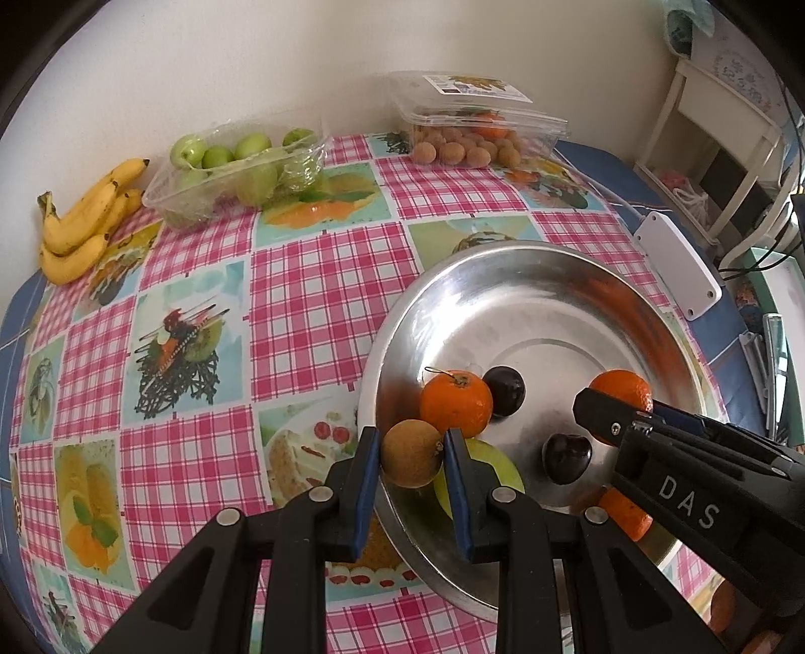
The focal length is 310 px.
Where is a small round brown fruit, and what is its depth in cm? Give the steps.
Position in the image: (412, 445)
Endpoints: (411, 419), (411, 488)
Size in pixels = 488 - 419 = 69 px
Real size ≈ 2.6 cm
Depth = focal length * real size / size in pixels = 310 * 2.6 / 69 = 11.7 cm
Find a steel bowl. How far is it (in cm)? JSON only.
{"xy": [535, 307], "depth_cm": 20.1}
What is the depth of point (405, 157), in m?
0.292
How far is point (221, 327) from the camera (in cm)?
18.6
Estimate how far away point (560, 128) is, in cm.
22.6
